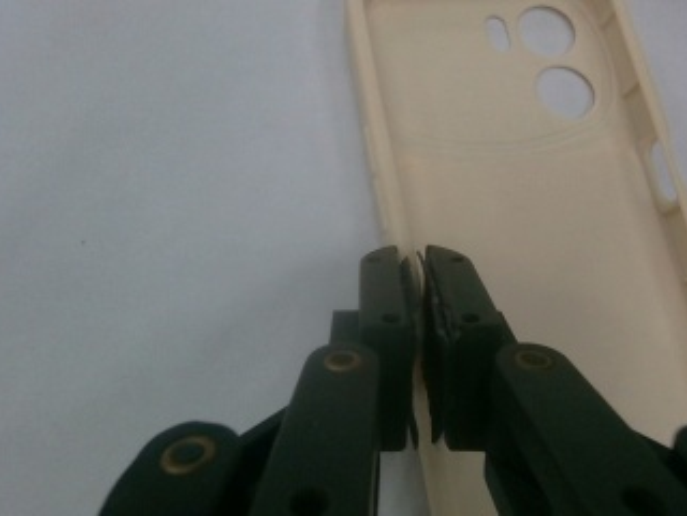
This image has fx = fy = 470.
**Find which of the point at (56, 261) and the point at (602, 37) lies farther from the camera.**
The point at (602, 37).

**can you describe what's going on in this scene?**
a black robot gripper is closed around the left edge of a beige phone case. the case lies with its inside facing up on a plain whitish cloth or surface, with its camera cutouts toward the top. nothing else is really in view.

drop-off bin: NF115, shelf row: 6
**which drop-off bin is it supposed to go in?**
NF115

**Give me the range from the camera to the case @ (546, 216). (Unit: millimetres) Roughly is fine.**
114 mm.

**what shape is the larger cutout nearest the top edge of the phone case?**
round, like a circle

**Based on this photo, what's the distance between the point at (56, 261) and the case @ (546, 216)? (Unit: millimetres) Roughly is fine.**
117 mm.

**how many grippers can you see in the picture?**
just one

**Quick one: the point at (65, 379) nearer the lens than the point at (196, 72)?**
Yes.

